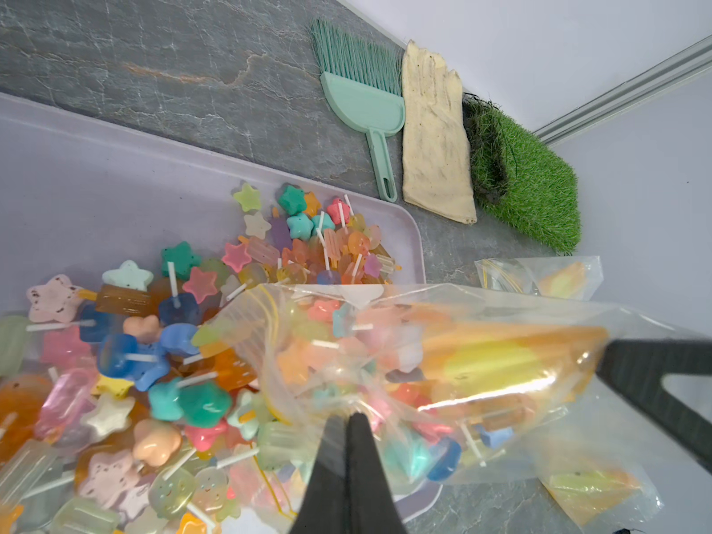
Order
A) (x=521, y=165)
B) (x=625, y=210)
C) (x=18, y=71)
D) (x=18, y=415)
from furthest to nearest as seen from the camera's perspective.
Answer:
(x=625, y=210), (x=521, y=165), (x=18, y=71), (x=18, y=415)

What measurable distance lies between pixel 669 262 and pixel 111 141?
2.506 ft

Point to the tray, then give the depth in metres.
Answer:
(24, 175), 0.155 metres

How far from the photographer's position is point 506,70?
1.734ft

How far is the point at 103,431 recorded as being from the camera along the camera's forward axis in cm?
14.6

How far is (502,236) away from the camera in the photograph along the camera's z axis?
0.482 meters

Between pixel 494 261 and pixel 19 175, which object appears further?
pixel 494 261

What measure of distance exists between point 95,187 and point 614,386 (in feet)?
0.869

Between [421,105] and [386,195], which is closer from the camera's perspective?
[386,195]

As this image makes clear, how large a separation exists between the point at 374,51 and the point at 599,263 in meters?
0.403

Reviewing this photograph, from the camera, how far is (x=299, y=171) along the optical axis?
0.274 metres

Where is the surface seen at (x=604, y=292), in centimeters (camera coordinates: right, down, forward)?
(46.1, 4.4, 58.9)

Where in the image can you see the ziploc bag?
[441,360]

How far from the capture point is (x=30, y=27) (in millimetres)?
171

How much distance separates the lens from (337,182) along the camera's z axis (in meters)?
0.299

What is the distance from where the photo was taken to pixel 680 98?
539mm

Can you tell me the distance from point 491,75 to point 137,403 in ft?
2.115

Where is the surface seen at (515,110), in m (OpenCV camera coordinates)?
(0.317, -0.295, 0.620)

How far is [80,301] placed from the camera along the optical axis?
159 millimetres
